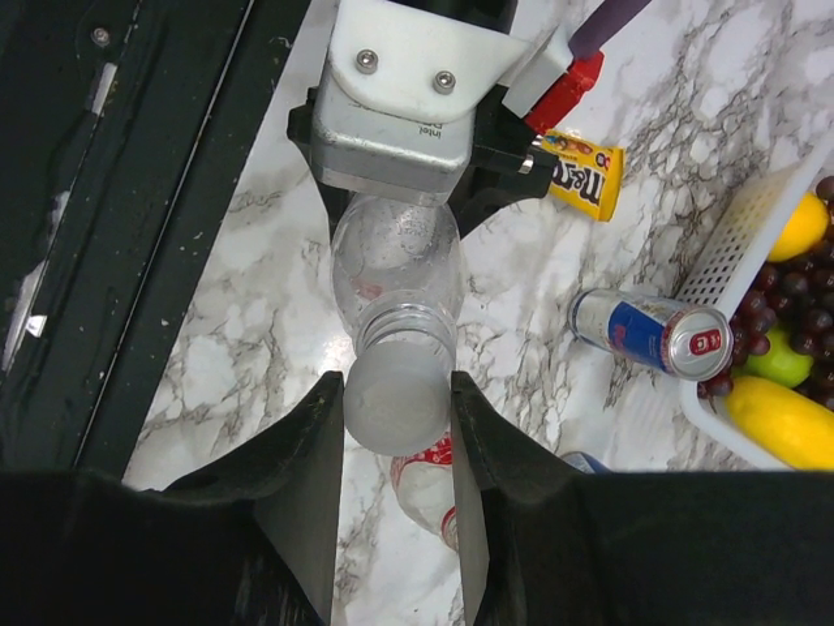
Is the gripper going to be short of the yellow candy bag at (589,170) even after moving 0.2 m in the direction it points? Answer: Yes.
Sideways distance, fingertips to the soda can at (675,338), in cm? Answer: Right by 17.7 cm.
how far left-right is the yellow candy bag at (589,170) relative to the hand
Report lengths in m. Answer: Right by 0.149 m.
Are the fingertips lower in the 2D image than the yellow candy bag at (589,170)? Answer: Yes.
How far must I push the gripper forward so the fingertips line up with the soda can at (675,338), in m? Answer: 0.124 m.
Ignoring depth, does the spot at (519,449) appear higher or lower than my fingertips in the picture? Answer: Lower.
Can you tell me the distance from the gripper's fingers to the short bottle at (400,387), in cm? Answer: 0.8 cm.
